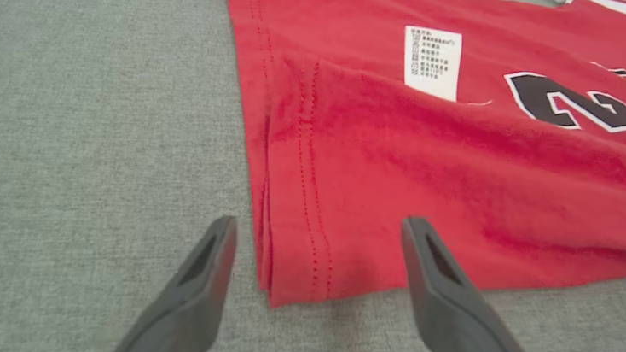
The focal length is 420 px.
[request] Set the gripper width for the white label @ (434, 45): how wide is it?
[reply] around 23 mm
